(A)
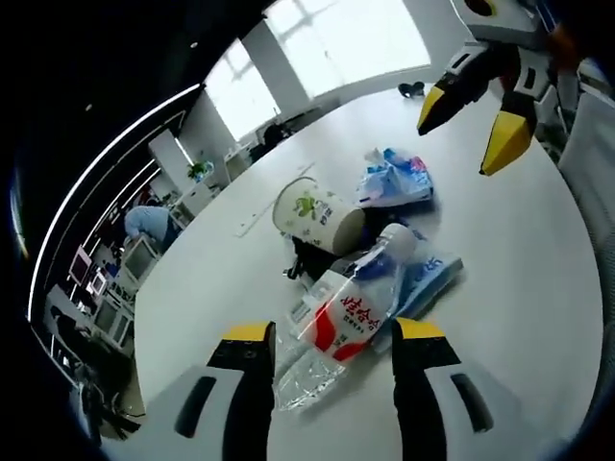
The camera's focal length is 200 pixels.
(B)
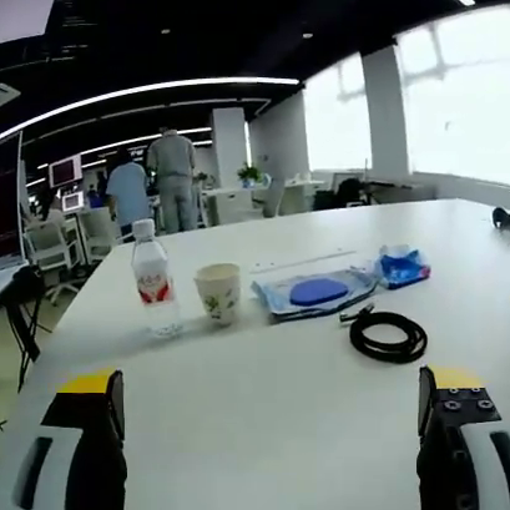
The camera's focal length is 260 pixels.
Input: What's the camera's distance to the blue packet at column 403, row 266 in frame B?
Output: Approx. 50.6cm.
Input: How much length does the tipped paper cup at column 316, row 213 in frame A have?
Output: Approx. 9.9cm.
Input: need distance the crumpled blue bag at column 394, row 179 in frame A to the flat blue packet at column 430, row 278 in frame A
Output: Approx. 12.0cm.
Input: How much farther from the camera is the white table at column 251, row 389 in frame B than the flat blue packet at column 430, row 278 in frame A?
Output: 12.2cm.
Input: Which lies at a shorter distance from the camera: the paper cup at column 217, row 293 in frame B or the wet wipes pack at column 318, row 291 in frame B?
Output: The paper cup.
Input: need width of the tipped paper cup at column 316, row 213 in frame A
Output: Approx. 5.7cm.
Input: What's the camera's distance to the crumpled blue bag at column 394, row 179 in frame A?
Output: Approx. 21.5cm.
